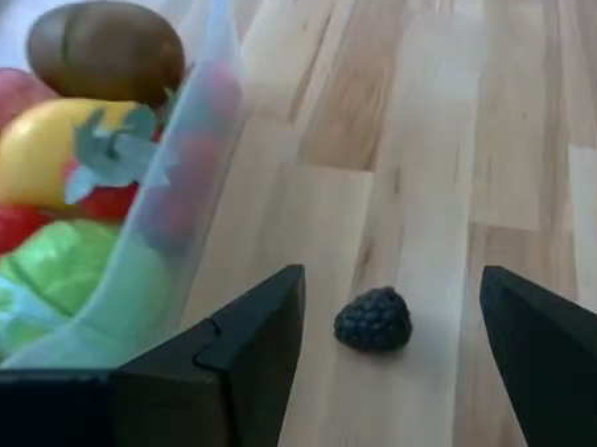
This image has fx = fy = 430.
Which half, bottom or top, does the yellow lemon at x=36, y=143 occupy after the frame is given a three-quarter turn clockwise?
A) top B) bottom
B
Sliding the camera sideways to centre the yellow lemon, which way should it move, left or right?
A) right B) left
B
